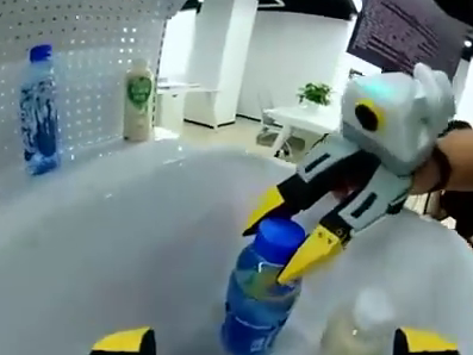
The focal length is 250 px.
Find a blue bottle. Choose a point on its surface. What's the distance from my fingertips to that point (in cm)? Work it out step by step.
Where the fingertips would meet: pixel (269, 309), depth ≈ 12.4 cm
Blue bottle: pixel (260, 304), depth ≈ 21.1 cm
Forward = object depth - fingertip depth = 21.1 - 12.4 = 8.7 cm
Right of the fingertips ≈ -1.0 cm
Down from the fingertips ≈ 3.0 cm
Distance = sqrt(forward^2 + right^2 + down^2) = sqrt(8.7^2 + (-1.0)^2 + 3.0^2) = 9.3 cm
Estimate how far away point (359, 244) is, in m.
0.260
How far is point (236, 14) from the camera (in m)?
3.255
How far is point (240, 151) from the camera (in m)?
0.275
